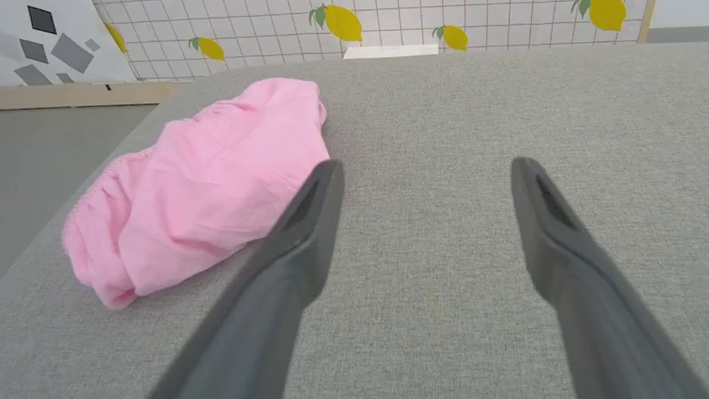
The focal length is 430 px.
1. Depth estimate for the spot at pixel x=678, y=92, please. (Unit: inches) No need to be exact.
The z-distance from the camera to the spot at pixel x=678, y=92 is 13 inches.
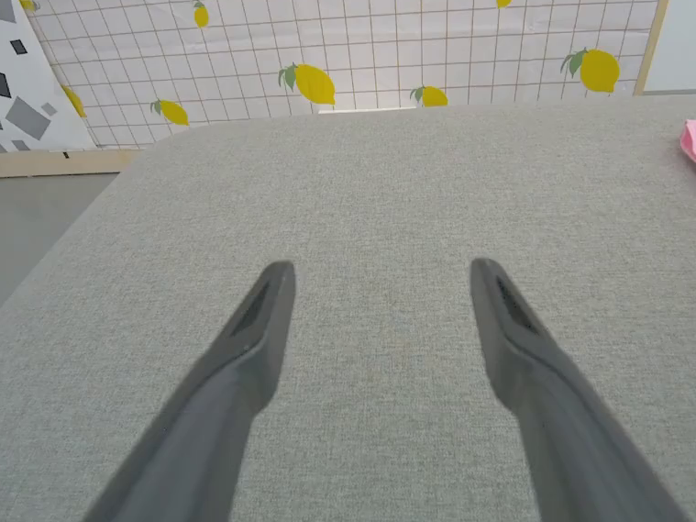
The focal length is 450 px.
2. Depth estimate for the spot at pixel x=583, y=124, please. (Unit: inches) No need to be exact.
The z-distance from the camera to the spot at pixel x=583, y=124 is 15 inches.
